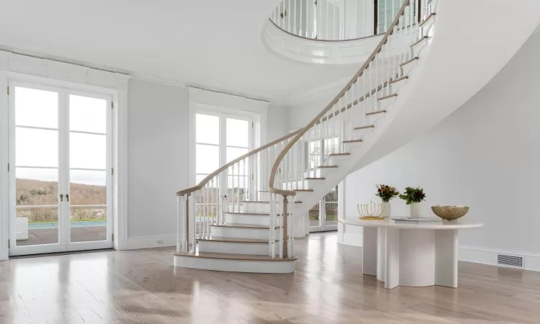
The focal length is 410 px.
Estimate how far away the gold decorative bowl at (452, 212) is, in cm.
394.3
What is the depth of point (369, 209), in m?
4.297
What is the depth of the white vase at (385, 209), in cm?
444.7
